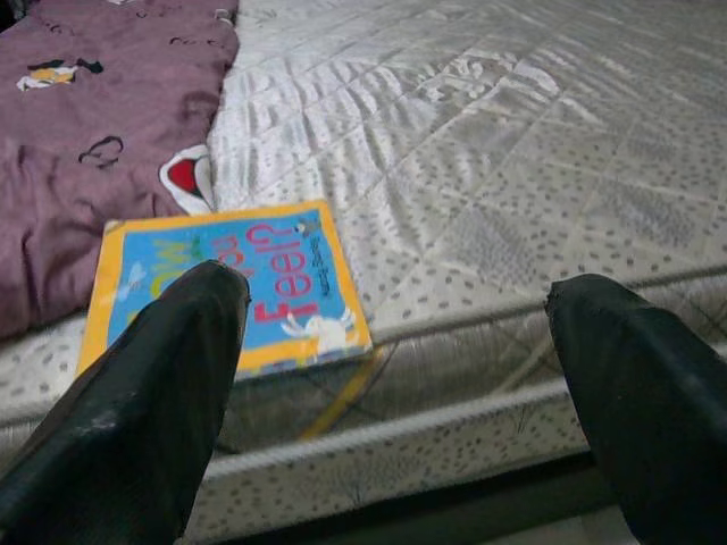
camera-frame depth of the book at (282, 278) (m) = 0.36
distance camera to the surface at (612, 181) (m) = 0.47
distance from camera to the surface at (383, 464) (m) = 0.38
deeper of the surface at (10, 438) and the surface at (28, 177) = surface at (28, 177)
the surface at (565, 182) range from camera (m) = 0.47
